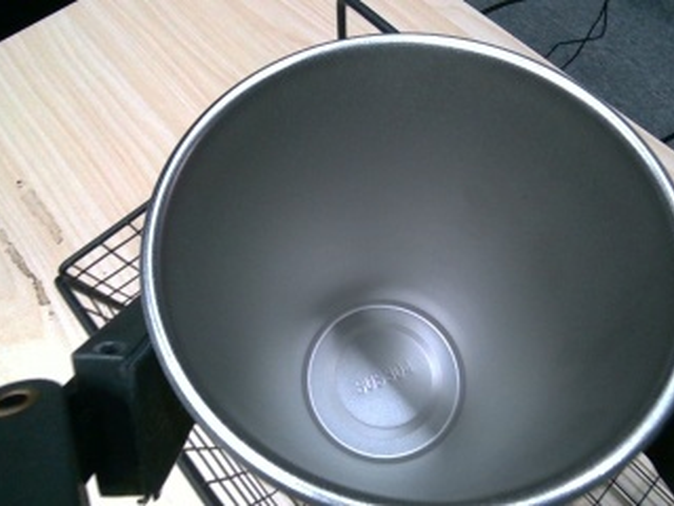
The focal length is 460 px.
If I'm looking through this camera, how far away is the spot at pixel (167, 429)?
About 7.5 centimetres
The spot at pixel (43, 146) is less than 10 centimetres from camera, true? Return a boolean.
False
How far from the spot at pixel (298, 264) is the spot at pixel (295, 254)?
About 0.4 centimetres
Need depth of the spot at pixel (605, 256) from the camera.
About 7.3 centimetres
